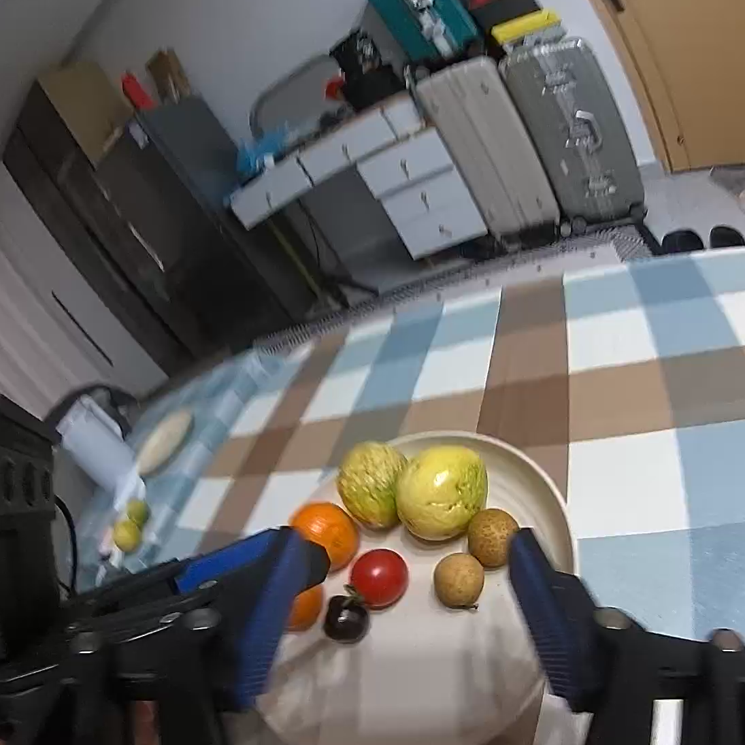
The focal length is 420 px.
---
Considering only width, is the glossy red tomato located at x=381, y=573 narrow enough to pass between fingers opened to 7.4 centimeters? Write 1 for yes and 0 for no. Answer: 1
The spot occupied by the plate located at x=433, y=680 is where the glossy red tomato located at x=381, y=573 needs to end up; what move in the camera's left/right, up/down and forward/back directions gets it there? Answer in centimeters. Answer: right by 2.8 centimeters, down by 4.9 centimeters, back by 3.3 centimeters
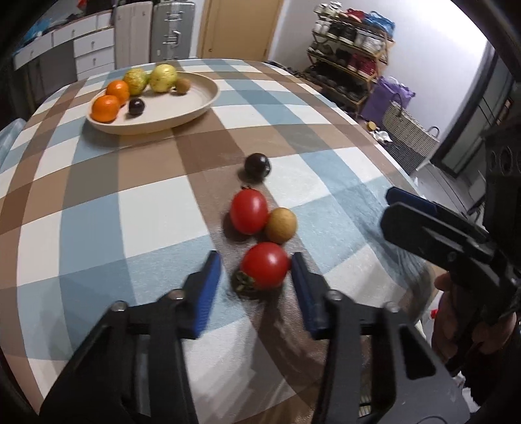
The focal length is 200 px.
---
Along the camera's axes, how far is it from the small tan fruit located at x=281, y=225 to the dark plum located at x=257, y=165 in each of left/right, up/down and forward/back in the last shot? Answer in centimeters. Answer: left by 1.8 centimeters, up by 5.6 centimeters, forward by 4.5 centimeters
